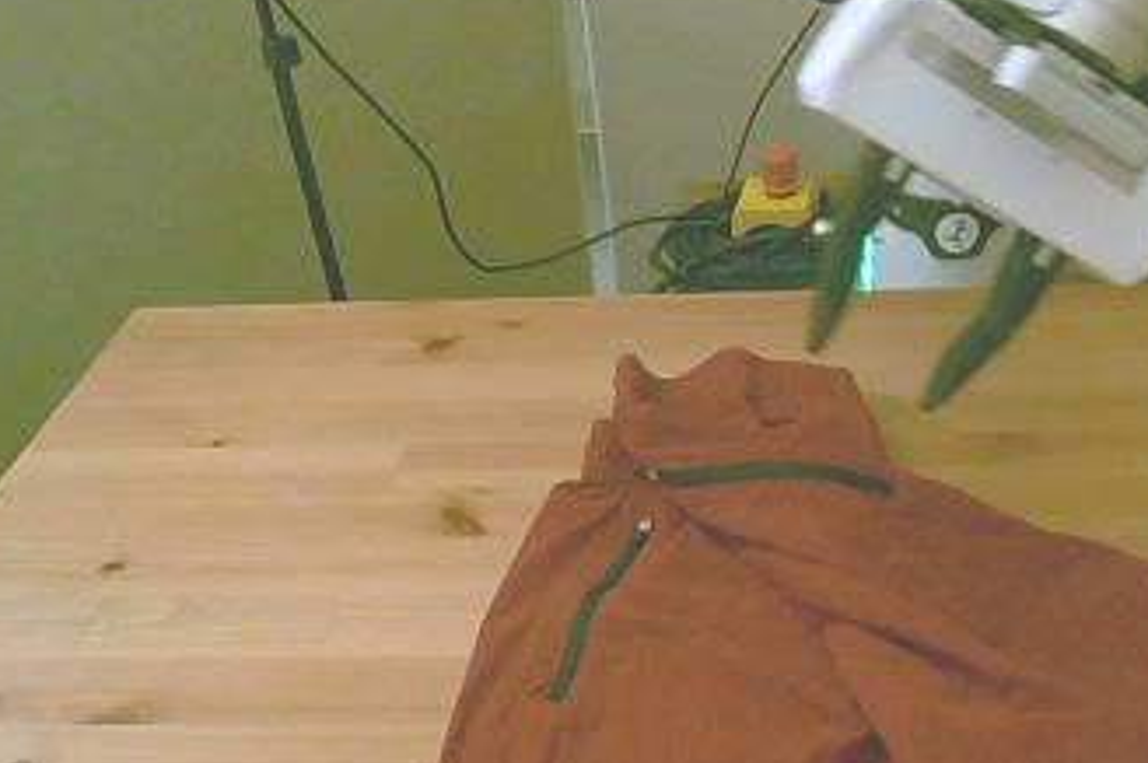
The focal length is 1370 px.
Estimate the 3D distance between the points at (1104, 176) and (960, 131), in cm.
7.9
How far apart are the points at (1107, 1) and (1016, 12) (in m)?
0.04
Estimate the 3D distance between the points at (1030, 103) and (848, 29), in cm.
9.8
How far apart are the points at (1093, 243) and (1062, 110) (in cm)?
6.6
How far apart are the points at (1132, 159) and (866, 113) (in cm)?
13.9
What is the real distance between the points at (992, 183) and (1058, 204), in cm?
3.7
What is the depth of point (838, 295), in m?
0.64
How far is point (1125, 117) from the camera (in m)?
0.65
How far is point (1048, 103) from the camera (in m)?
0.64
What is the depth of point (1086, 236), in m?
0.66
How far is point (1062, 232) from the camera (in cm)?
65.9
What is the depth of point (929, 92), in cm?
62.4
